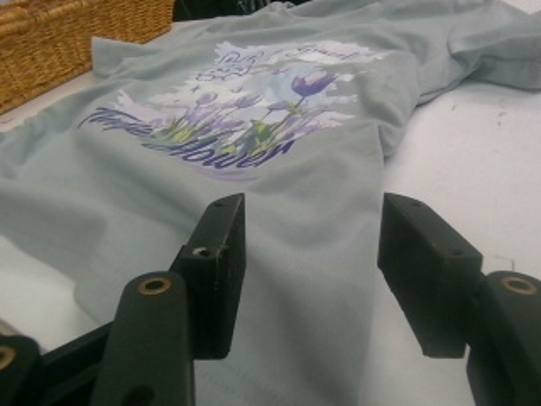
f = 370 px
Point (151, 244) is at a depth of 7.2 inches.
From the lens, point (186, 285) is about 2.8 inches away.
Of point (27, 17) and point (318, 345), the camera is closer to point (318, 345).
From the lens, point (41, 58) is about 17.2 inches away.
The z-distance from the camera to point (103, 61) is 16.2 inches.
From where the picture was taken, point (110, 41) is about 16.4 inches away.
